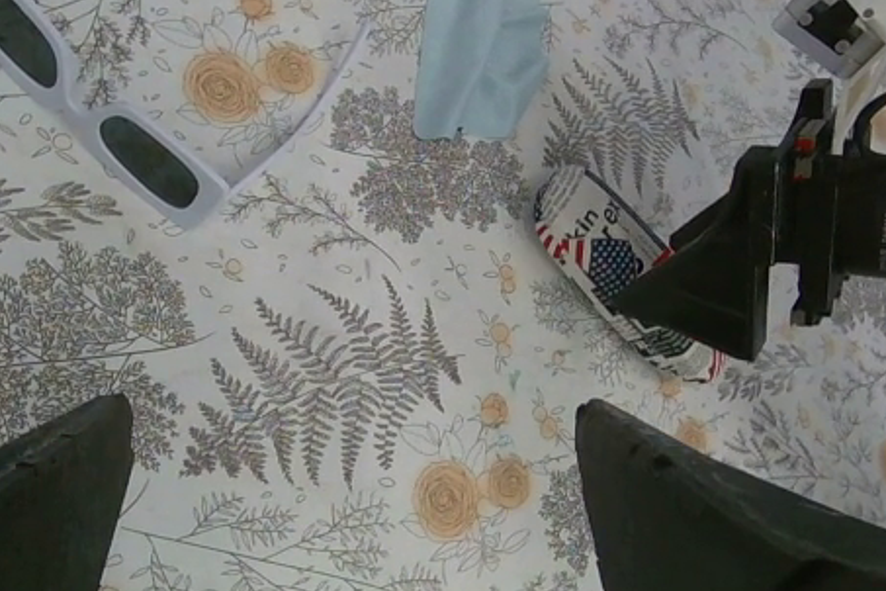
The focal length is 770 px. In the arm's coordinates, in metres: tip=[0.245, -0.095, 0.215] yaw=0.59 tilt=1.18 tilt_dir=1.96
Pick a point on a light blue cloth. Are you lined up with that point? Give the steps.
Light blue cloth: at (484, 65)
Where the gripper would land if lowered straight down: (139, 469)
Offset right in the picture ≈ 0.182 m
Offset up in the picture ≈ 0.248 m
Picture right, in the arm's axes = (cos(yaw), sin(yaw)) = (cos(0.59), sin(0.59)) = (0.831, 0.556)
Picture up, in the arm's axes = (-sin(yaw), cos(yaw)) = (-0.556, 0.831)
Move = offset right × picture right + offset up × picture up = 0.182 × (0.831, 0.556) + 0.248 × (-0.556, 0.831) = (0.013, 0.307) m
Goal = tip + move = (0.245, -0.095) + (0.013, 0.307) = (0.258, 0.212) m
Length of the move = √(0.013² + 0.307²) = 0.307 m
Lined up (within 0.02 m)? 0.307 ≥ 0.02, so no
